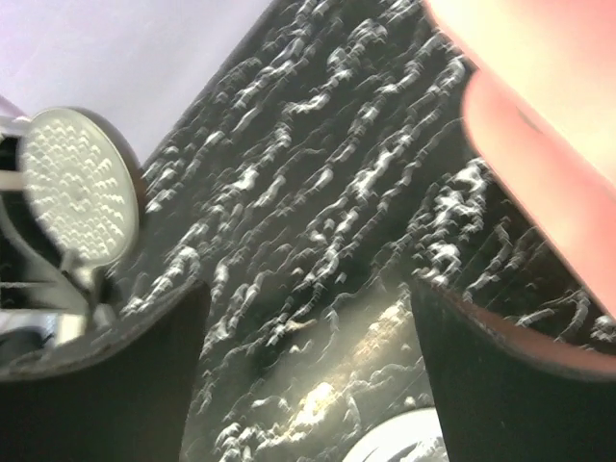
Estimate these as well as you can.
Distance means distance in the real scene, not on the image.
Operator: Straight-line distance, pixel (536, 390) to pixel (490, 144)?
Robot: 34.1 cm
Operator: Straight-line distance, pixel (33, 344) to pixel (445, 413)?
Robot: 58.1 cm
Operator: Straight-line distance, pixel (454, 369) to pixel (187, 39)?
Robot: 70.6 cm
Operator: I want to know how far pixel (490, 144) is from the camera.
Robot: 35.8 cm
